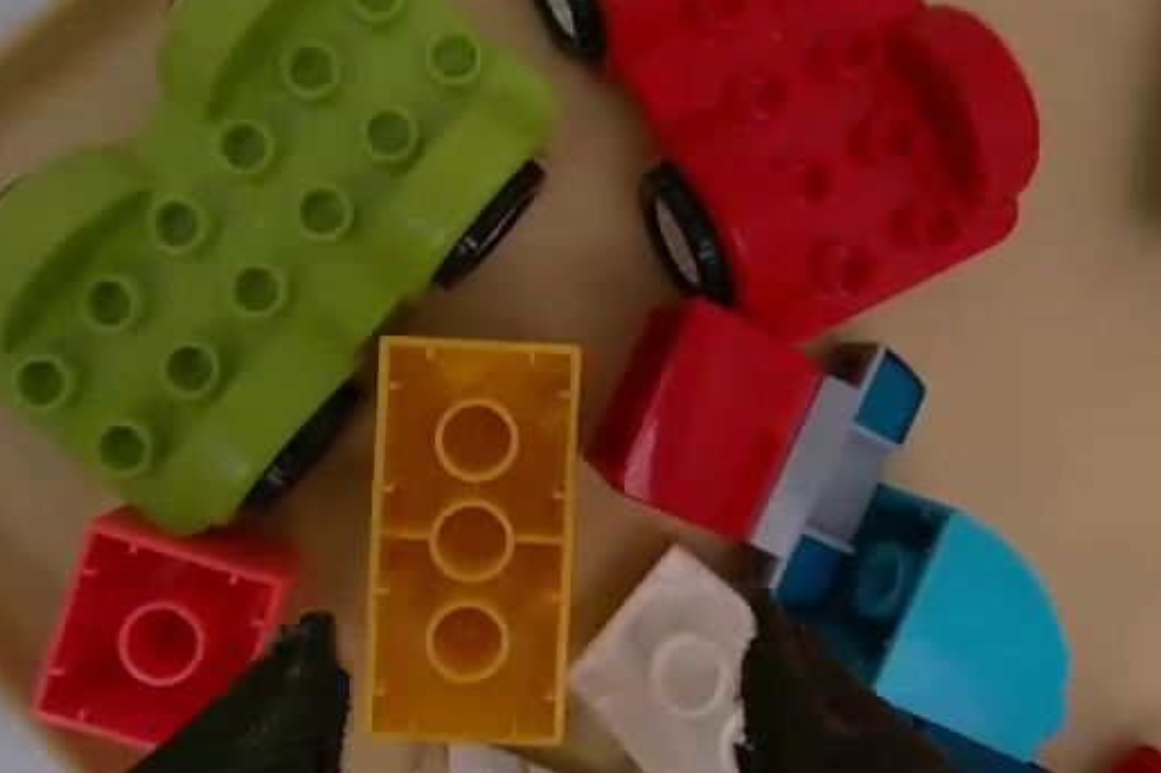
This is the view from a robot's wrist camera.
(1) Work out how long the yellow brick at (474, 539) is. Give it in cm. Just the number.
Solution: 6.4
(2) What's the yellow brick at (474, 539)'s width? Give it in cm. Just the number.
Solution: 3.2
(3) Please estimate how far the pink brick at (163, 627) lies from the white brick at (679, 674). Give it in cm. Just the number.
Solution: 8.5
